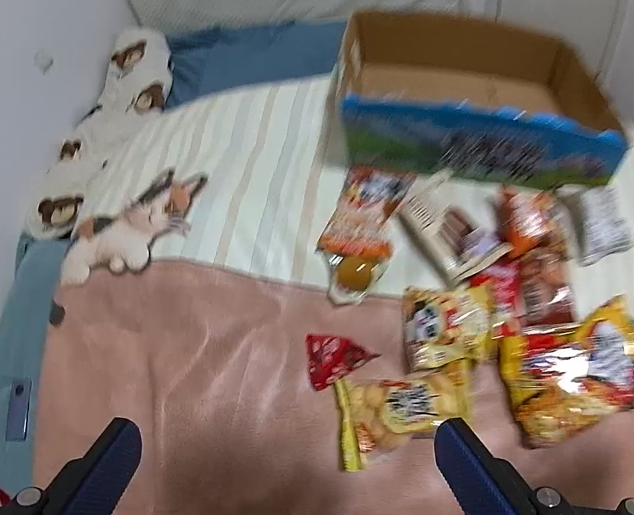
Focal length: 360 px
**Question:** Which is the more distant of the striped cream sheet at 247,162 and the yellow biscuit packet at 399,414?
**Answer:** The striped cream sheet lies farther out.

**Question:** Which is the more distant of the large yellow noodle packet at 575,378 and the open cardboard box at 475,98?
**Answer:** The open cardboard box lies farther out.

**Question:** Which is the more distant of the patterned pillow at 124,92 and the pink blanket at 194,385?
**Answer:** The patterned pillow lies farther out.

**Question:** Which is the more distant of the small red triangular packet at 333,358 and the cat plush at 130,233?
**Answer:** The cat plush lies farther out.

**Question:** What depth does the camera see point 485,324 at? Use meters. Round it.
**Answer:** Its depth is about 0.30 meters.

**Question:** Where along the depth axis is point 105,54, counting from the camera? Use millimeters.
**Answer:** It's 1199 millimeters away.

